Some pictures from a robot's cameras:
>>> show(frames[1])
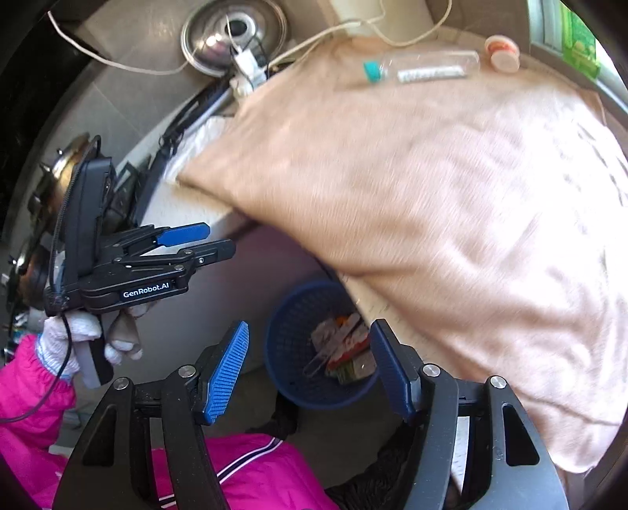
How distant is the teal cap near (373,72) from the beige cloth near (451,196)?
roughly 24.7 cm
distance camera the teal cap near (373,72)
I'd estimate 26.1 cm.
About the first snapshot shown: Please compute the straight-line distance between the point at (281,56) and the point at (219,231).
It's about 37.7 cm.
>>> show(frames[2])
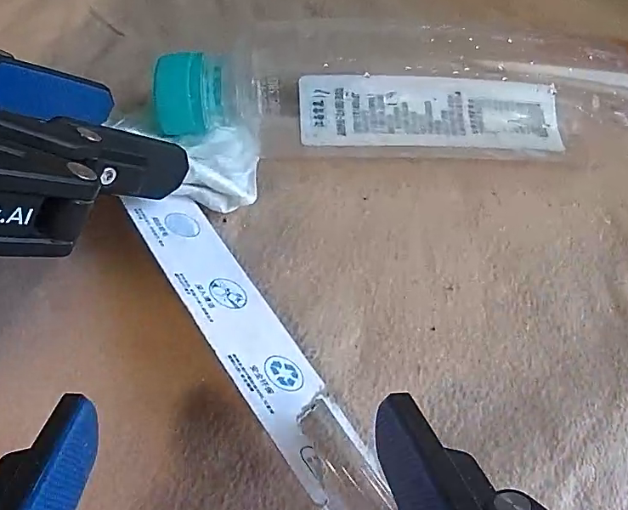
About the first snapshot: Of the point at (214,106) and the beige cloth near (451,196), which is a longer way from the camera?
The point at (214,106), it's more distant.
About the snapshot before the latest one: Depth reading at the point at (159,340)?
About 45.3 cm from the camera.
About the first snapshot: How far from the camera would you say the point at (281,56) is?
Looks like 35.0 cm.
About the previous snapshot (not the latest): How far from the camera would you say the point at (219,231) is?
About 29.9 cm from the camera.
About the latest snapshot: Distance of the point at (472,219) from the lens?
Roughly 19.1 cm from the viewpoint.
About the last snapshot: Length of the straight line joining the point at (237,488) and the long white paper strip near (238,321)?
Roughly 4.9 cm in a straight line.
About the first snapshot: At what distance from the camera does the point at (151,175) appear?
The camera is 38.7 cm from the point at (151,175).
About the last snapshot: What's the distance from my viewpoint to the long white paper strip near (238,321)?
It's roughly 15.1 cm from the lens.
